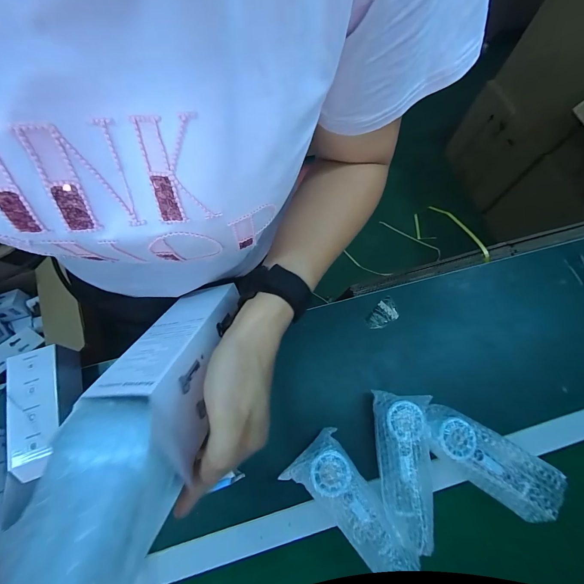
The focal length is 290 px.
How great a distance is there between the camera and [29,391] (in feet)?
1.429

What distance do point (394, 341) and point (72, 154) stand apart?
549 mm

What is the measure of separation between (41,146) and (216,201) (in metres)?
0.082

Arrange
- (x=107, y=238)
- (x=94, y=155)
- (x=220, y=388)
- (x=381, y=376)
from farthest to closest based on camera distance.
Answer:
(x=381, y=376) > (x=220, y=388) > (x=107, y=238) > (x=94, y=155)

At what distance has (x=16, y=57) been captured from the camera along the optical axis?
0.390 feet

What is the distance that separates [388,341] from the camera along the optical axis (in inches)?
22.40

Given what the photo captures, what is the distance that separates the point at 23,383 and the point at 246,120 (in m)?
0.530

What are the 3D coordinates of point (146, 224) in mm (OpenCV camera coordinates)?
(-86, -40, 171)

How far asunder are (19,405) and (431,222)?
161.7 cm

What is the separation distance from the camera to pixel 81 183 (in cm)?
15.1

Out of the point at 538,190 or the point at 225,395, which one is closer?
the point at 225,395

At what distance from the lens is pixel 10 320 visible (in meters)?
0.994

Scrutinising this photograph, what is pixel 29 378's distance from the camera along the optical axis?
0.441 m

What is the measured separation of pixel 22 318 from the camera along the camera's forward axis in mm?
993

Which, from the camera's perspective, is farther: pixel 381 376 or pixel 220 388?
pixel 381 376

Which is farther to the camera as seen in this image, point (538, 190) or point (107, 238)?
point (538, 190)

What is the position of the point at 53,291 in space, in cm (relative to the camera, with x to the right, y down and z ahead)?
(-79.4, -0.3, 96.0)

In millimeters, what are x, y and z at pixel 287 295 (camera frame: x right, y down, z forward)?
(-4, 2, 235)

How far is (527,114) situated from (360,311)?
48.83 inches

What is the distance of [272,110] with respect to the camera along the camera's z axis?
151 millimetres

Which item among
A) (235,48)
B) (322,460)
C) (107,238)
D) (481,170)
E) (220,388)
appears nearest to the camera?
(235,48)

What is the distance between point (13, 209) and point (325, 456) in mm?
433

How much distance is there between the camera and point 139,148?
0.151 m
